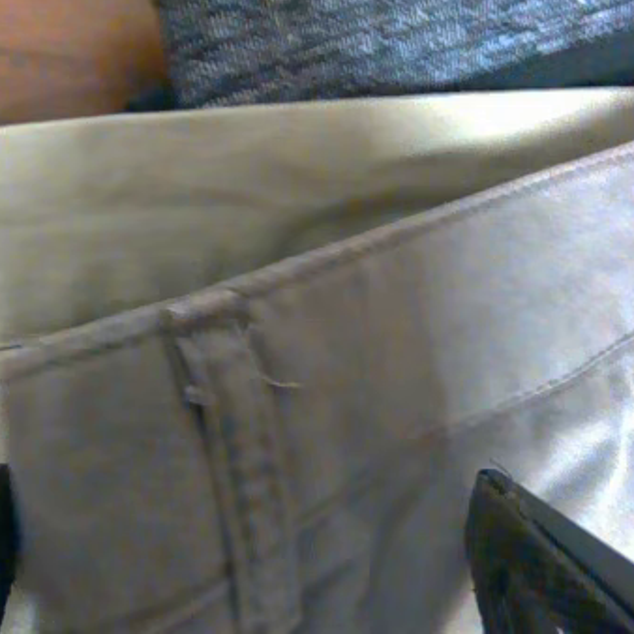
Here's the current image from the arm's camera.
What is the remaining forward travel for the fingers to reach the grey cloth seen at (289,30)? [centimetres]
4.9 cm
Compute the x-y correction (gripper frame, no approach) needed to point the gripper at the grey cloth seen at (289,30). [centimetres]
0.8 cm to the right; 6.9 cm up
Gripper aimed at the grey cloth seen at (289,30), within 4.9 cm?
No
